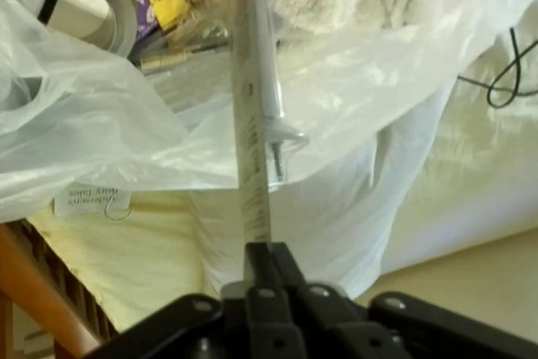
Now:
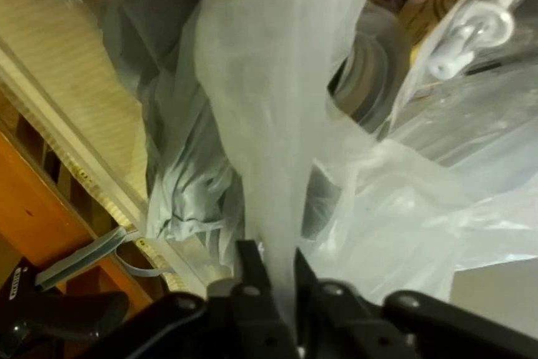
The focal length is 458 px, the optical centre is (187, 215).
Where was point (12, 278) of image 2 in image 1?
out of view
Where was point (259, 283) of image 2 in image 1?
on the gripper
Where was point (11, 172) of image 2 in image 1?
out of view
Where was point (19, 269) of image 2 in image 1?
out of view
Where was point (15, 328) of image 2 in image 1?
out of view
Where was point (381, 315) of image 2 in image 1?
on the gripper
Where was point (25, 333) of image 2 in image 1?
out of view
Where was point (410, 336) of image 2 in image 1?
on the gripper
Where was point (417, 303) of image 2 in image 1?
on the gripper
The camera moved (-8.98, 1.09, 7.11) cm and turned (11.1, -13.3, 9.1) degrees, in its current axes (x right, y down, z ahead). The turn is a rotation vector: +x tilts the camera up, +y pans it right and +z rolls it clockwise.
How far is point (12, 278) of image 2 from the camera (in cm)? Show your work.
Match in image 1: out of view, so can't triangulate
Estimated depth ≈ 45.5 cm
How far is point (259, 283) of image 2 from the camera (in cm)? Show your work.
Match in image 1: it moves with the camera, so can't triangulate
Estimated depth ≈ 13.4 cm
